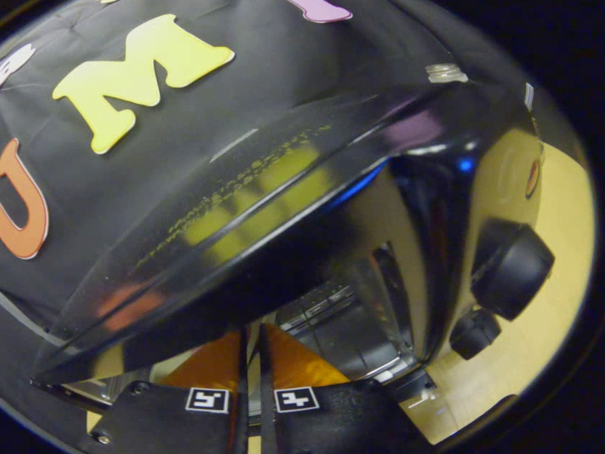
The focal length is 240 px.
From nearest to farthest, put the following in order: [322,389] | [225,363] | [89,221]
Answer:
[322,389]
[225,363]
[89,221]

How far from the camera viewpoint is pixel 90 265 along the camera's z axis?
13.77 inches

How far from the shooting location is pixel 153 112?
0.993ft

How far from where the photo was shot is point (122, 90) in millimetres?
258

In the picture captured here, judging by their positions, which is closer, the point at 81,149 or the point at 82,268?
the point at 81,149

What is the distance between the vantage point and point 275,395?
6.3cm

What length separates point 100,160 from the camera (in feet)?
0.963

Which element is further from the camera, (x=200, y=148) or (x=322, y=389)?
(x=200, y=148)

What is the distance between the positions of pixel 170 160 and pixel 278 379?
41.5 cm

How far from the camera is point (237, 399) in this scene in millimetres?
61

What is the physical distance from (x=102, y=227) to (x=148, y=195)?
0.138m

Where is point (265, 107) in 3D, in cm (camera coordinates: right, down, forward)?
(-5.4, -25.0, 36.7)

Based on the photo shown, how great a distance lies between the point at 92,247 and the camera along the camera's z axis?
0.340m

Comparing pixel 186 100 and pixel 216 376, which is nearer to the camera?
pixel 216 376

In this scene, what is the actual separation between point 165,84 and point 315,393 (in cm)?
50.0

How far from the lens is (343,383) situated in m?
0.069

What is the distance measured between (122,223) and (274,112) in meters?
0.388

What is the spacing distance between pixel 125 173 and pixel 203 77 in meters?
0.256

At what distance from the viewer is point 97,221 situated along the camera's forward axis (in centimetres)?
32.9

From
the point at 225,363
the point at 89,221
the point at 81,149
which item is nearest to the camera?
the point at 225,363

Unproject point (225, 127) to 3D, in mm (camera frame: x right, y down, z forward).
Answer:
(-127, -206, 361)

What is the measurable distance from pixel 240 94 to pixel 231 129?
81mm

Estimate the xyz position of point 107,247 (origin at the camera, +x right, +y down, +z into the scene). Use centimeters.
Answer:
(-40.6, 4.7, 35.5)
